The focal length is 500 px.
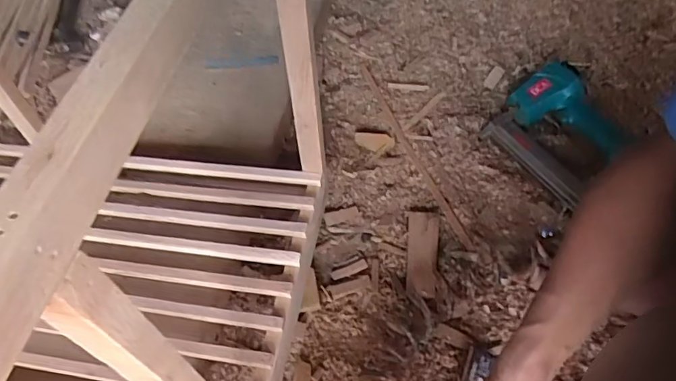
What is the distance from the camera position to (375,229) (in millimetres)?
654

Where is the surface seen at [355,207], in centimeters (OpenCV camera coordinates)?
(2.3, 2.3, 66.9)

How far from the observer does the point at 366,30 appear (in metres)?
0.871

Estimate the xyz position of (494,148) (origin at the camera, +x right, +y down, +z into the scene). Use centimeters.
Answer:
(22.7, -6.1, 72.1)

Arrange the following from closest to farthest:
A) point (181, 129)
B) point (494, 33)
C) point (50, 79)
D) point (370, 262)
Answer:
point (370, 262) < point (181, 129) < point (50, 79) < point (494, 33)

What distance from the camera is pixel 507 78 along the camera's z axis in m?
0.814

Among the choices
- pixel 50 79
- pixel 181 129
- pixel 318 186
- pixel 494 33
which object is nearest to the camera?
pixel 318 186

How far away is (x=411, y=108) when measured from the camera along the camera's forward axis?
0.775 metres

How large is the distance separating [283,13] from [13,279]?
0.320 metres

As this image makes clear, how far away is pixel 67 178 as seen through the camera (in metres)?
0.146

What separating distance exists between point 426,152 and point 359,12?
340 millimetres

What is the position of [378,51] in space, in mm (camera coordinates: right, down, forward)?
(69, -237, 847)

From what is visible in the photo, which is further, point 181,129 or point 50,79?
point 50,79

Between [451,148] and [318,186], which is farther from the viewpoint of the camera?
[451,148]

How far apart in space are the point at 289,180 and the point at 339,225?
122mm

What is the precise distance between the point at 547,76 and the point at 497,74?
0.098 metres

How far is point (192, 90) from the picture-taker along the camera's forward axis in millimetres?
729

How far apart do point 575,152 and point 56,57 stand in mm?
822

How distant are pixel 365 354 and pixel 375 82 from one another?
1.437ft

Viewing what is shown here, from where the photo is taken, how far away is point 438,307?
1.948ft

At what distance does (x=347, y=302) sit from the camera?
59.9cm

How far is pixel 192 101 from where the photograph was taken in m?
0.721

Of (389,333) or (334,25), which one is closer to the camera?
(389,333)
